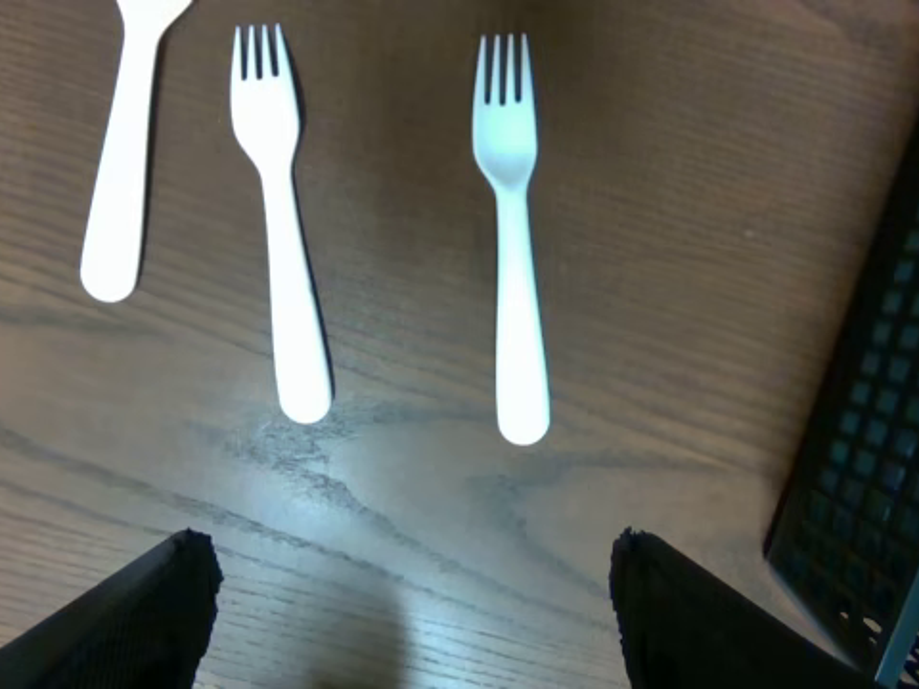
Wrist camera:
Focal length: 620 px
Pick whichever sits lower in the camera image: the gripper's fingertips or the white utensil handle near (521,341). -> The gripper's fingertips.
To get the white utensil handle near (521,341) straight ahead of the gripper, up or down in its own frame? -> Down.
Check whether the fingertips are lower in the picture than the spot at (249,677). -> No.
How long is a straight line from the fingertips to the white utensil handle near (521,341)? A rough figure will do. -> 17 cm.
